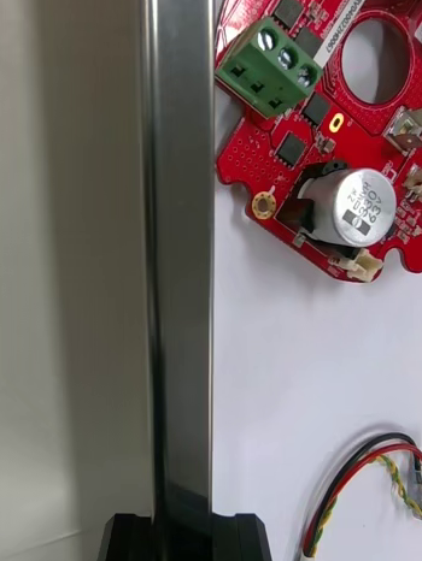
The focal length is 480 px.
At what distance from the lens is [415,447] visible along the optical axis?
0.683 feet

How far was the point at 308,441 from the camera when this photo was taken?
0.180 m

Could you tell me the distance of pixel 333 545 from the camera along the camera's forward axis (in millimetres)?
203

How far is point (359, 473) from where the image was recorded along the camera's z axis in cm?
19.9

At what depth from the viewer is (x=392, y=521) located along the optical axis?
0.219 m

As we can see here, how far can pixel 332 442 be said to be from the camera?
187 millimetres

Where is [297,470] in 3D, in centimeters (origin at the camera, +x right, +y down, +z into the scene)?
(3.3, 7.3, 18.1)

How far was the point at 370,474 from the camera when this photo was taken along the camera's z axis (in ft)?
0.665

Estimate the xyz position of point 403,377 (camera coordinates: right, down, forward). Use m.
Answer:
(0.079, 0.040, 0.199)

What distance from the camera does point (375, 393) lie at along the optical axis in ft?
0.633

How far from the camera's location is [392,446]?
20.1 centimetres
